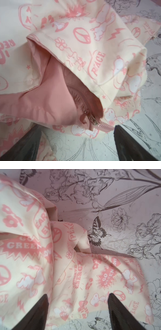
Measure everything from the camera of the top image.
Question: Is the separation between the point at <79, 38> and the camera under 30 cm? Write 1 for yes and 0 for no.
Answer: 1

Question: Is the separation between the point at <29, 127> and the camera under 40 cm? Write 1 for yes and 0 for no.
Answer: 1

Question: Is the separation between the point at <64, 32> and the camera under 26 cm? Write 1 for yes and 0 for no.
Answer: 1

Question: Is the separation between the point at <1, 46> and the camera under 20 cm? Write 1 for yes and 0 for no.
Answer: 1

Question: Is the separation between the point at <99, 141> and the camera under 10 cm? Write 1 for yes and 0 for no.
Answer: 0

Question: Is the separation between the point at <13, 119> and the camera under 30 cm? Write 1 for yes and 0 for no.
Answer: 1

